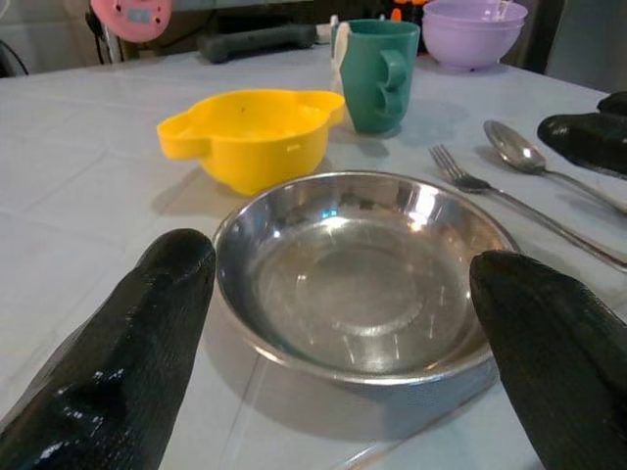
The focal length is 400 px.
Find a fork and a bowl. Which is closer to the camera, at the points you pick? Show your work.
Fork: at (462, 180), depth ~ 31.8 cm
Bowl: at (251, 147), depth ~ 25.4 cm
Depths: 25.4 < 31.8
Closer to the camera: bowl
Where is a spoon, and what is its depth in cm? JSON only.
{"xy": [516, 151], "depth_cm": 33.6}
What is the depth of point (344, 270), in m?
0.24
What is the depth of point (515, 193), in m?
0.31
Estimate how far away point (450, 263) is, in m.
0.24
